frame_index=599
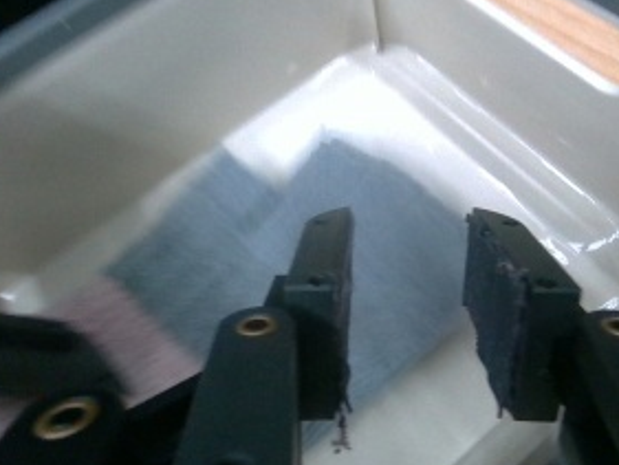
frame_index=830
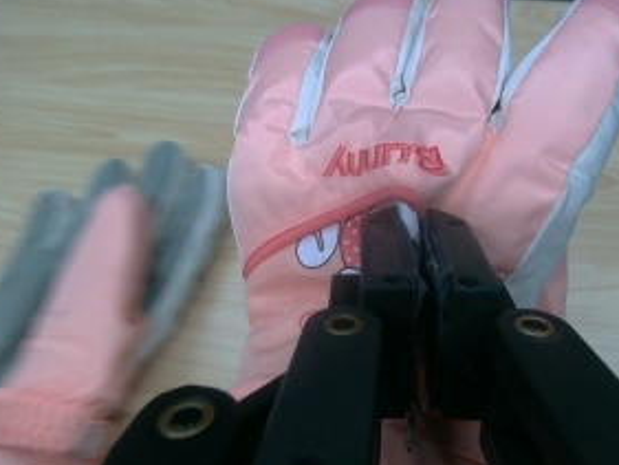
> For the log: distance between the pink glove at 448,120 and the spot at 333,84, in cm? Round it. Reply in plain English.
Somewhere around 4 centimetres.
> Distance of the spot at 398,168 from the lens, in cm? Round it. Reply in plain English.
The camera is 12 centimetres from the spot at 398,168.
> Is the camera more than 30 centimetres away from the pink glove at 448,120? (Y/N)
N
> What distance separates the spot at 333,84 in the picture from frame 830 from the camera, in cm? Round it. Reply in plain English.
That's 15 centimetres.
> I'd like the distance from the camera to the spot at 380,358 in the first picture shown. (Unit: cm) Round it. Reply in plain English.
Maybe 18 centimetres.
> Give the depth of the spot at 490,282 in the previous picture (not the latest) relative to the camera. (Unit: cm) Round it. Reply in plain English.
Roughly 9 centimetres from the viewpoint.
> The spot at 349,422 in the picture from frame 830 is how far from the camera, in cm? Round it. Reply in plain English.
It's about 5 centimetres away.
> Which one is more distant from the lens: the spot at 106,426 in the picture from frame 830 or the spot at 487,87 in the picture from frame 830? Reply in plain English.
Probably the spot at 106,426 in the picture from frame 830.
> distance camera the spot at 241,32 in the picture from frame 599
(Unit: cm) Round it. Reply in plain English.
Depth: 20 centimetres.
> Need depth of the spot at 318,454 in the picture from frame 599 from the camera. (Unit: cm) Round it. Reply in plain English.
I'd estimate 17 centimetres.
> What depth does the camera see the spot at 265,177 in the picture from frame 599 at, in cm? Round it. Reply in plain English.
I'd estimate 22 centimetres.
